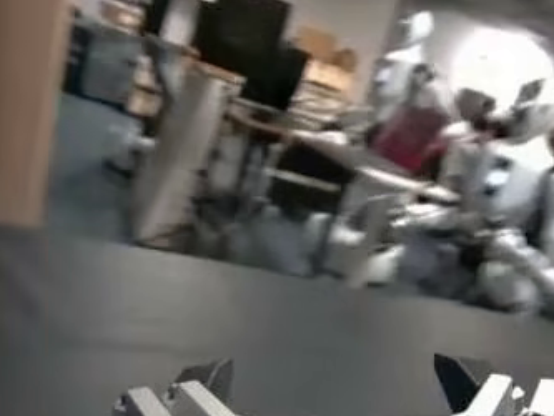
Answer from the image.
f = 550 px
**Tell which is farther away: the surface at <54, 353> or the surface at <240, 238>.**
the surface at <240, 238>

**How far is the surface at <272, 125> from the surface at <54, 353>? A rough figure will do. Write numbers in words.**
seven feet

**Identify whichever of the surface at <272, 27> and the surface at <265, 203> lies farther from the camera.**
the surface at <265, 203>

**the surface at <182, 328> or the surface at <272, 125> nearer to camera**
the surface at <182, 328>

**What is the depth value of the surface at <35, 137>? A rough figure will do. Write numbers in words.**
four feet

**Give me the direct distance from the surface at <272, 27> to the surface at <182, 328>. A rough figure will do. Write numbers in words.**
six feet

